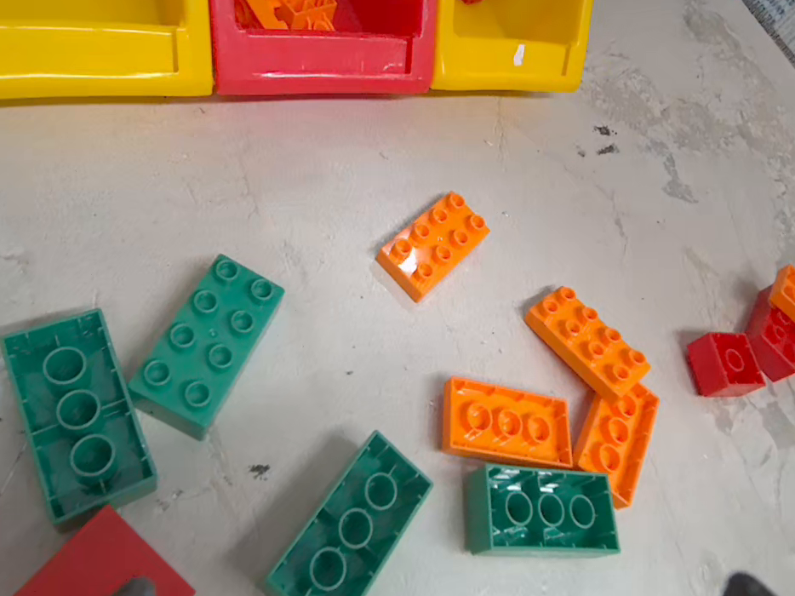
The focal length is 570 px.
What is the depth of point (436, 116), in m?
0.368
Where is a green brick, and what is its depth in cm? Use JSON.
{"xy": [330, 564], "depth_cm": 21.1}
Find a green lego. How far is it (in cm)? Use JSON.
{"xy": [183, 381], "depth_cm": 21.6}
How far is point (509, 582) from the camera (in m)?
0.249
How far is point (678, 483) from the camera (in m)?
0.310
